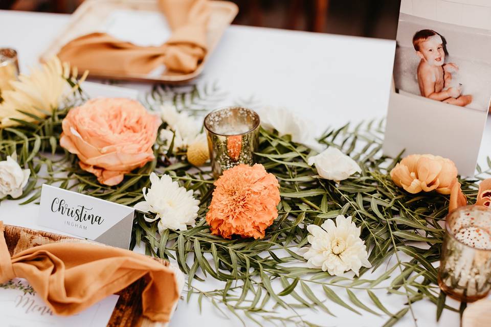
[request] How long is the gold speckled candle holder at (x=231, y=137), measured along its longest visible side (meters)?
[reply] 0.073 m
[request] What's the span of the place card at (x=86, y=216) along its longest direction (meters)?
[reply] 0.088 m
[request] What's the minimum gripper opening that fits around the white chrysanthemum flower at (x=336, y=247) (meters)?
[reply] 0.062 m
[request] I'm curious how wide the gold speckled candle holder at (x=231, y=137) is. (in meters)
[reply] 0.052 m
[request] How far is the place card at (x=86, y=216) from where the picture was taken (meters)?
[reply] 0.670 m
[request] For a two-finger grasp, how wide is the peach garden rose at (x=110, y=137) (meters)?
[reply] 0.093 m
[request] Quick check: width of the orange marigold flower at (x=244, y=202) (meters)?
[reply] 0.070 m
